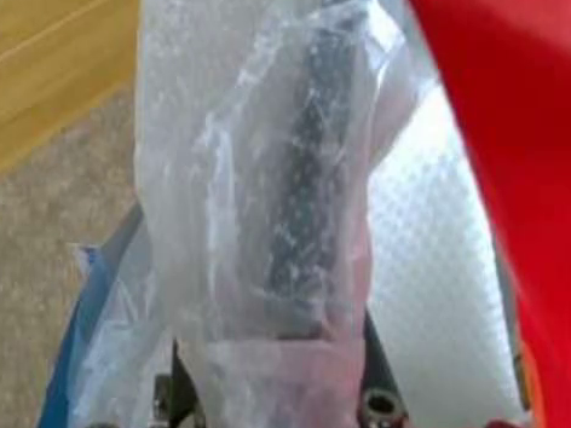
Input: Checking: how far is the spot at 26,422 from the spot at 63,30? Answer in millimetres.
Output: Best guess: 228mm.
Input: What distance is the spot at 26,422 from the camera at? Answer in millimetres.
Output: 386mm or so.
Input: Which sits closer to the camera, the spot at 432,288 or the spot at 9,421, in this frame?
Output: Looks like the spot at 432,288.
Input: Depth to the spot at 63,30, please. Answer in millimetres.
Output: 458mm from the camera.
